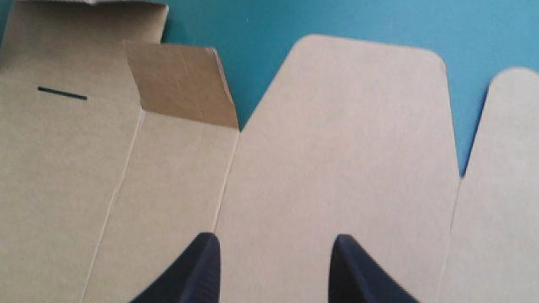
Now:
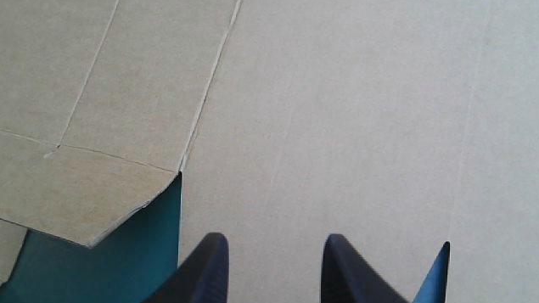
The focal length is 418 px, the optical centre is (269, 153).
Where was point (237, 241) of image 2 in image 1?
out of view
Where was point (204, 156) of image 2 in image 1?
out of view
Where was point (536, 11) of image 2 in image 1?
out of view
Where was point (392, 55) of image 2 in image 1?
out of view
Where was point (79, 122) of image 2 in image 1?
out of view
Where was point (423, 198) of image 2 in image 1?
out of view
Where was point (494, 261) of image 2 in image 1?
out of view
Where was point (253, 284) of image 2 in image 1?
out of view
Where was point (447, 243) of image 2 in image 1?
out of view
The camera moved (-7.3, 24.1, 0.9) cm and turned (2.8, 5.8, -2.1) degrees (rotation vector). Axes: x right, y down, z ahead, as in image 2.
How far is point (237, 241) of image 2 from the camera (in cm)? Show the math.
In image 1: out of view, so can't triangulate
Depth by eye ~ 28.2 cm
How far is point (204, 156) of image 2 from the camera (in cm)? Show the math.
In image 1: out of view, so can't triangulate
Depth by eye ~ 30.1 cm
